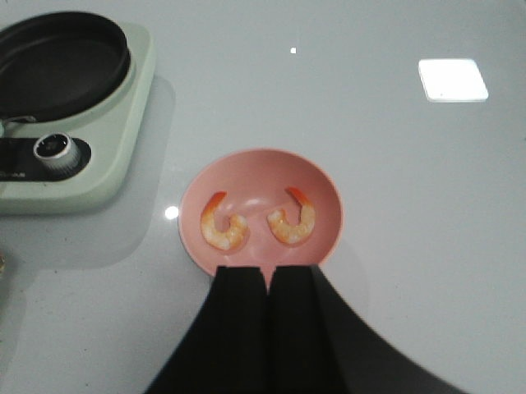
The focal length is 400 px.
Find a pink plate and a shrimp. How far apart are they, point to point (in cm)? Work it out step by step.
Pink plate: at (255, 176), depth ~ 38.1 cm
Shrimp: at (289, 234), depth ~ 36.7 cm
Difference across the image ~ 6.1 cm
Depth difference = 38.1 - 36.7 = 1.4 cm
Total distance = sqrt(difference across the image**2 + depth difference**2) = sqrt(6.1**2 + 1.4**2) = 6.3 cm
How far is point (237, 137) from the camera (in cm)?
45.7
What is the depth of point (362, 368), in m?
0.071
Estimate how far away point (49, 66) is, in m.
0.450
